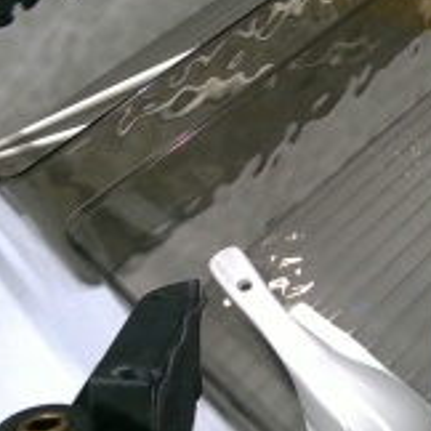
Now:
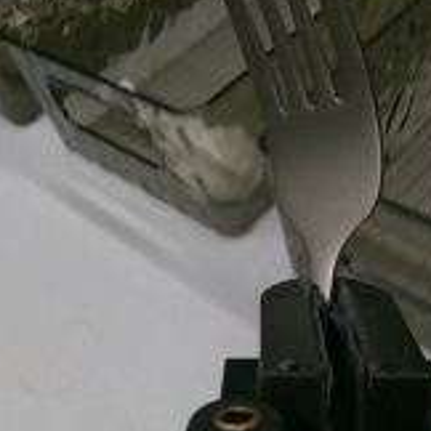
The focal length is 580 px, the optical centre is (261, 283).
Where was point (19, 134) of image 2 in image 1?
[84, 295]
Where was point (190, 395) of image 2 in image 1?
out of view
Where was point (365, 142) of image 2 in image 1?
moved
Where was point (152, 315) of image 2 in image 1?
out of view
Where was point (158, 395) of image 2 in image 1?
out of view
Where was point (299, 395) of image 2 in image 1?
on the gripper
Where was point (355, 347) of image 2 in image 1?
on the gripper
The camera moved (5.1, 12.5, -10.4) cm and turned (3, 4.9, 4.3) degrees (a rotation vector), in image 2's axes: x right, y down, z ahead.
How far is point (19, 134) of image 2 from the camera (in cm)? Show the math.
In image 1: (84, 295)
Lens distortion: small
Corrected for the turn = (84, 295) rotated by (-3, -4.9, -4.3) degrees = (30, 342)
Disparity in y = 342 - 134 = 208 px
Pixels from centre = 342 - 283 = 59 px
Depth = (focal length · move down - pixels from centre · move ahead) / disparity = (580 · 12.5 - 59 · (-10.4)) / 208 = (7250 - (-613.6)) / 208 = 7863.6 / 208 = 37.8 cm
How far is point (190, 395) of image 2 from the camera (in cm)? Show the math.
In image 1: out of view, so can't triangulate
Estimated depth ≈ 23.7 cm
